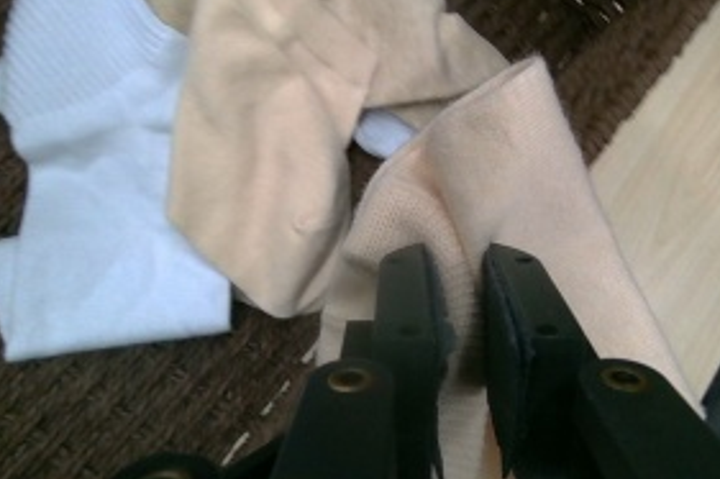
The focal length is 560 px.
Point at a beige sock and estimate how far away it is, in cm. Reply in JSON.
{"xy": [280, 67], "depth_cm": 22.0}
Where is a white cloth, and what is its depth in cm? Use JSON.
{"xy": [98, 280], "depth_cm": 21.5}
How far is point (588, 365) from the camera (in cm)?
7.5
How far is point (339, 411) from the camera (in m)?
0.07
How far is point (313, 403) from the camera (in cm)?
6.7
